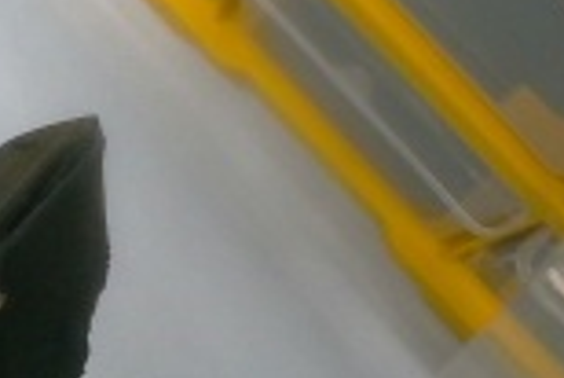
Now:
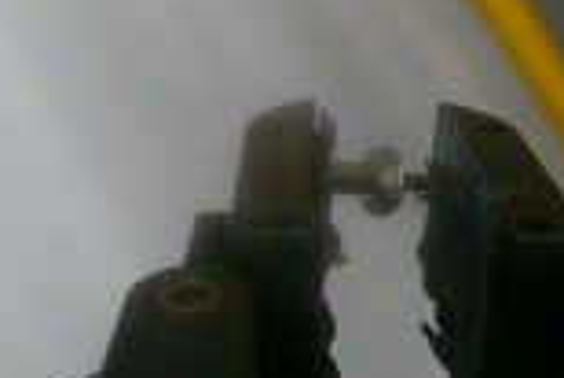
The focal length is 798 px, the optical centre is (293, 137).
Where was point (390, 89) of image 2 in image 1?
[197, 176]
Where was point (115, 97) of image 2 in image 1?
out of view
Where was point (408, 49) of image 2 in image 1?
[208, 139]
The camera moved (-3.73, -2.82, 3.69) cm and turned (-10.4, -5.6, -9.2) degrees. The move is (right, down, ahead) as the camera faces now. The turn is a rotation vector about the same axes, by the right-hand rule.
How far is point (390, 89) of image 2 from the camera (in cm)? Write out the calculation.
Same point in image 1: (197, 176)
Lens distortion: small
Without the rotation = (197, 176) rotated by (10.4, 5.6, 9.2) degrees = (281, 22)
Parallax in x = 281 - 390 = -109 px
Pixels from centre = 281 - 293 = -12 px
Depth = (focal length * move right - pixels from centre * move ahead) / parallax = (798 * (-3.73) - (-12) * 3.69) / (-109) = (-2976.54 - (-44.28)) / (-109) = -2932.26 / (-109) = 26.9 cm
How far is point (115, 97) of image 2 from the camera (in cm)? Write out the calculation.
Same point in image 1: out of view, so can't triangulate
Depth by eye ~ 26.3 cm
